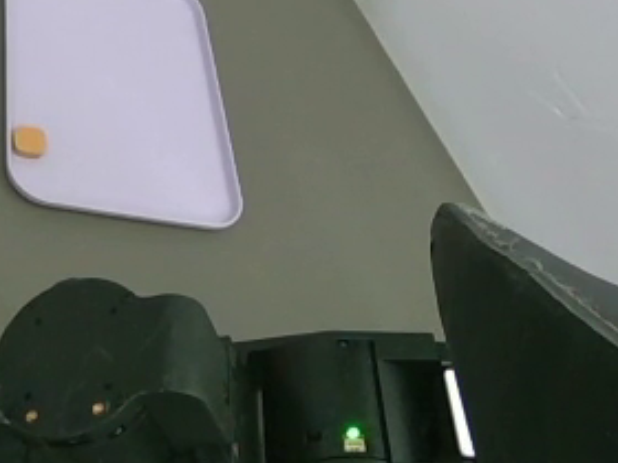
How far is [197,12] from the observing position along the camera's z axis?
91.0 centimetres

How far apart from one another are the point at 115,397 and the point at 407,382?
116mm

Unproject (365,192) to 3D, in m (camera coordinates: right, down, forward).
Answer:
(0.056, -0.041, 0.917)

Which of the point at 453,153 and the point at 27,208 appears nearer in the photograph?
the point at 27,208

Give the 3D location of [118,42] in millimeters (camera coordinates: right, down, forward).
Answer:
(-188, -186, 827)

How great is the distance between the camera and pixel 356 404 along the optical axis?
1.066 feet

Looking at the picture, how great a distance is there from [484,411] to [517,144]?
940 mm

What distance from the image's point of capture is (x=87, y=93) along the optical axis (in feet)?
2.520

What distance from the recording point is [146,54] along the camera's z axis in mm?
839

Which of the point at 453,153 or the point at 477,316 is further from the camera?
the point at 453,153

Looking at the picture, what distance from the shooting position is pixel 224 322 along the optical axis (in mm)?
728

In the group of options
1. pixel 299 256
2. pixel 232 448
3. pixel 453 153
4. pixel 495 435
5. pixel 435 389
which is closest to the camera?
pixel 495 435

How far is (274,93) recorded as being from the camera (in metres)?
0.921

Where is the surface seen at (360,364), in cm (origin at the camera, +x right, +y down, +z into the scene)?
(1.8, 4.8, 33.4)

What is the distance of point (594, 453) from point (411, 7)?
3.521ft

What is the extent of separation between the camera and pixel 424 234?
0.936 m

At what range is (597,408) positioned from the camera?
0.322ft

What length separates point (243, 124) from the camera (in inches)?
34.14

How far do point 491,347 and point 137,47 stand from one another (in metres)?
0.761

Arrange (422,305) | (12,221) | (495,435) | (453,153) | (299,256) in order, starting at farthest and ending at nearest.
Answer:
(453,153), (422,305), (299,256), (12,221), (495,435)

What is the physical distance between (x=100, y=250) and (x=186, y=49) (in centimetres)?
27.8

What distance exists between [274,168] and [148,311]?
0.586 meters

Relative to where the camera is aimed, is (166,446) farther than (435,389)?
No
